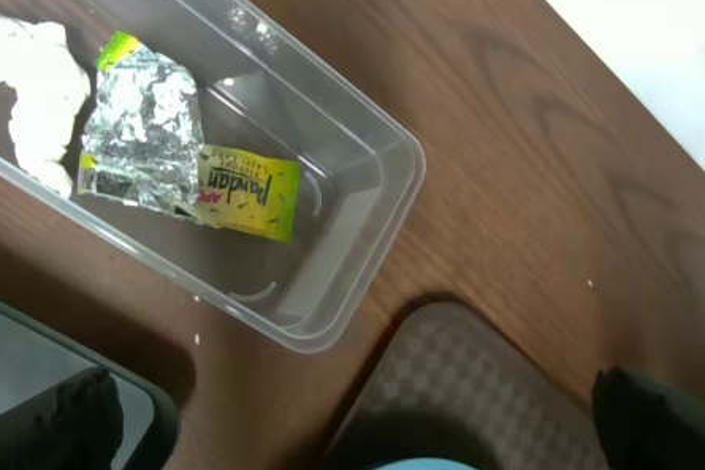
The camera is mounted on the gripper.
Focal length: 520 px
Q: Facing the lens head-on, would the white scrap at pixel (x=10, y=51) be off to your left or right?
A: right
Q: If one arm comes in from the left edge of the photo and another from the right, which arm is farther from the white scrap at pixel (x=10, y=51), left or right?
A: right
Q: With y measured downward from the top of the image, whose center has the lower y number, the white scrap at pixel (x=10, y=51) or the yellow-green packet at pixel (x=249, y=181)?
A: the white scrap
